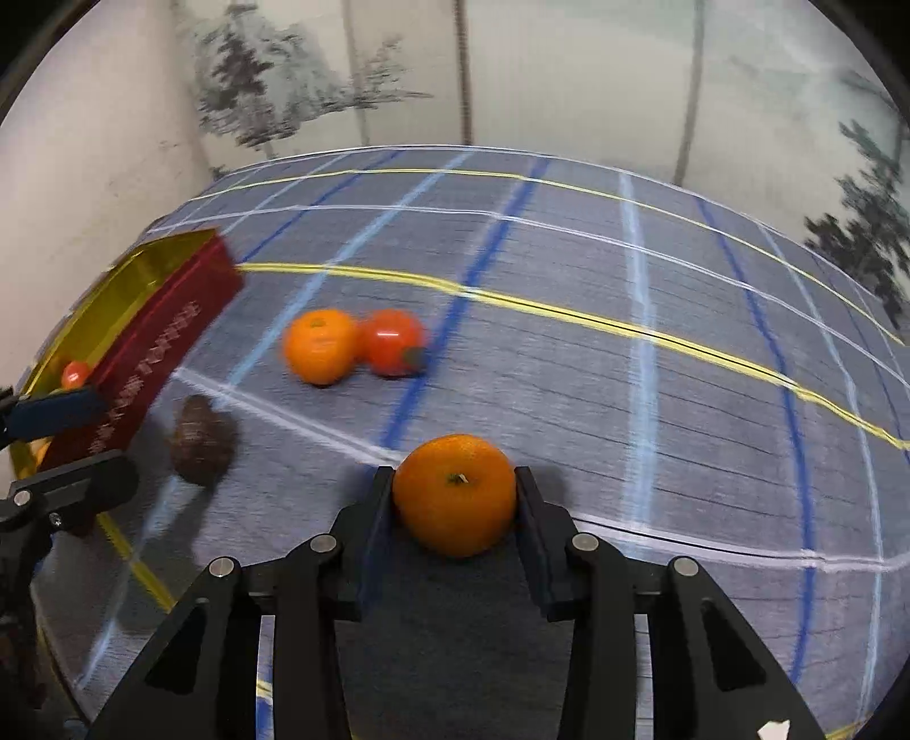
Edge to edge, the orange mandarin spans 1.4 inches.
